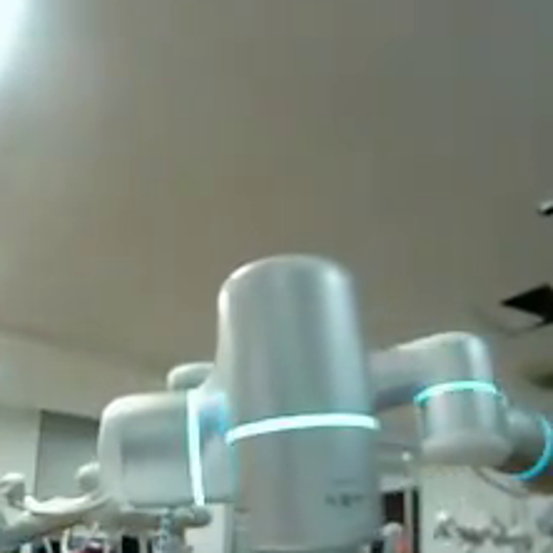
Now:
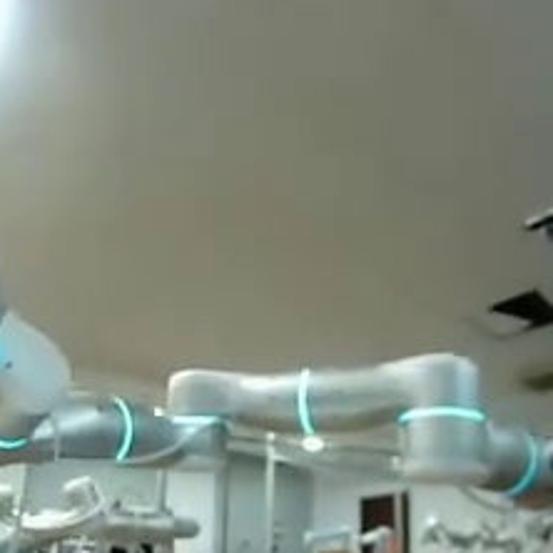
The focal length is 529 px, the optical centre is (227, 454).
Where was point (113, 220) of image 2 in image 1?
[126, 210]
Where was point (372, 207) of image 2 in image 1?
[385, 200]
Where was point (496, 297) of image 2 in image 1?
[507, 292]
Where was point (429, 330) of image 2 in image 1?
[441, 315]
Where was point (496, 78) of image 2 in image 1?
[509, 71]
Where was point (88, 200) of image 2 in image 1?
[102, 190]
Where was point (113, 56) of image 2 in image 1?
[127, 45]
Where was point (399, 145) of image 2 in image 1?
[412, 137]
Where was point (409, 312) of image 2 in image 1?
[422, 306]
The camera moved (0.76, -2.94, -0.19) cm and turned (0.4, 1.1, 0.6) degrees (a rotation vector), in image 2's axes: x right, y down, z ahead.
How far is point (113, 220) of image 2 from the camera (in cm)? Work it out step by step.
In image 1: (126, 210)
Lens distortion: too large to triangulate
Estimated depth ~ 242.5 cm
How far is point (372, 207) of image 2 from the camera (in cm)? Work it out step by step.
In image 1: (385, 200)
Lens distortion: too large to triangulate
Estimated depth ~ 223.8 cm
